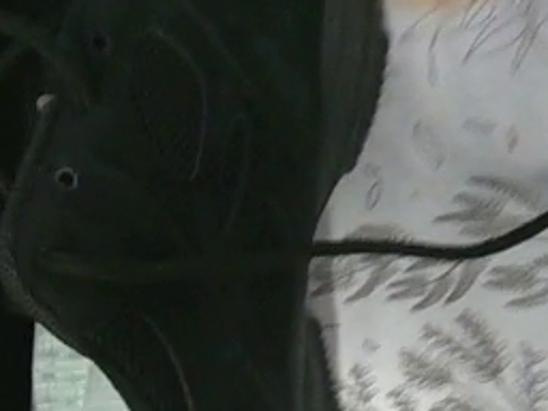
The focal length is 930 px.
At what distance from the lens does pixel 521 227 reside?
0.836 ft

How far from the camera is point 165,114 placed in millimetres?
195

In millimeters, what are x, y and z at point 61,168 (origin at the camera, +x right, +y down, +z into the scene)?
(-43, -7, 185)

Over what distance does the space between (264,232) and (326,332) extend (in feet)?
0.256

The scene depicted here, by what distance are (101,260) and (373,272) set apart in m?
0.104

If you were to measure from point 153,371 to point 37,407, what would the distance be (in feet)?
0.107

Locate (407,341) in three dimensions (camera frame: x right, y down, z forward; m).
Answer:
(0.037, 0.039, 0.267)

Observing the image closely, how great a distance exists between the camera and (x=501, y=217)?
256 mm

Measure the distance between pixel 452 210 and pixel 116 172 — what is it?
10.7 centimetres

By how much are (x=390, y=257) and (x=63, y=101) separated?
0.371 ft

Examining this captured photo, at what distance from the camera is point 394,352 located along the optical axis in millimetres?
268

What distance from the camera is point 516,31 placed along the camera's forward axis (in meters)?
0.250

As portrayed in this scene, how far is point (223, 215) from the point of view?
0.199 meters

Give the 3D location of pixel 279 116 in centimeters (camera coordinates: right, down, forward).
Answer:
(0.0, -1.9, 20.6)

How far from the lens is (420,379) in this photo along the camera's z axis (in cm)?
26.7

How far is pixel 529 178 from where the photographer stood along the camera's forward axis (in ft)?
0.832

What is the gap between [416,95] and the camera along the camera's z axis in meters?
0.259
